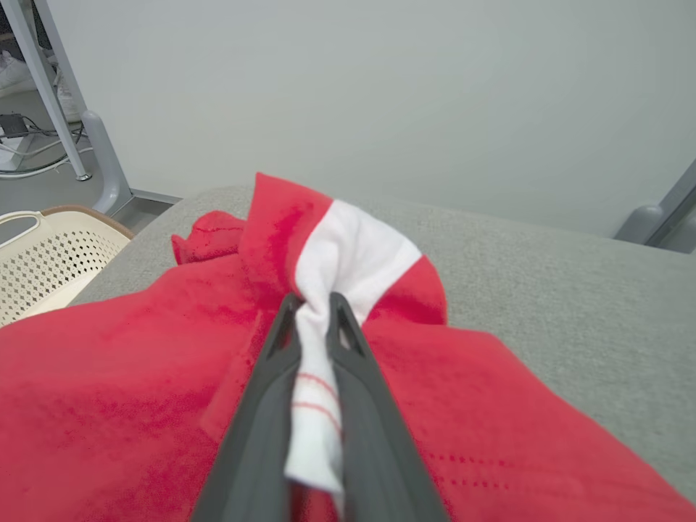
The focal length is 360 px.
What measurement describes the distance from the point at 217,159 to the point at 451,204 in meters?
0.444

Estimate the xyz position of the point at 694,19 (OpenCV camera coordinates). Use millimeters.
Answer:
(389, -272, 406)

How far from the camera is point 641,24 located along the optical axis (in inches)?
16.58

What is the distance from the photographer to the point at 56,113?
2.666ft

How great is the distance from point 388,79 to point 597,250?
0.379 metres

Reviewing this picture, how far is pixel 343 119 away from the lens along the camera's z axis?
0.573 meters

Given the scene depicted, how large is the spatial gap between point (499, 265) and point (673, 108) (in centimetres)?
44.2

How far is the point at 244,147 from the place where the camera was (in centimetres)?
64.4

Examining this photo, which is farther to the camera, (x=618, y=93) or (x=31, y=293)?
(x=31, y=293)

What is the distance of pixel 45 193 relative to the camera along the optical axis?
867mm

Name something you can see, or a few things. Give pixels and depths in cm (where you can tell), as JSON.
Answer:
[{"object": "metal leg", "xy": [104, 158], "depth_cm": 70.7}, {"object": "white band", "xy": [361, 254]}, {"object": "red cloth", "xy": [114, 391]}, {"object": "cream perforated basket", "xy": [31, 265], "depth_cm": 60.5}]

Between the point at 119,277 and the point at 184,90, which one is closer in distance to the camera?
the point at 119,277

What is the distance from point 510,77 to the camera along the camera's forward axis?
1.599ft

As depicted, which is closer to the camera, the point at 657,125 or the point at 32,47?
the point at 657,125

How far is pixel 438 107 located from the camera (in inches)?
20.94

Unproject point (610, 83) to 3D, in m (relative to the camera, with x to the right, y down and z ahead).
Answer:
(0.334, -0.225, 0.469)

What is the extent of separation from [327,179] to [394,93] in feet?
0.616

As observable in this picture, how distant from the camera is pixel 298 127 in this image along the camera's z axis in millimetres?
597
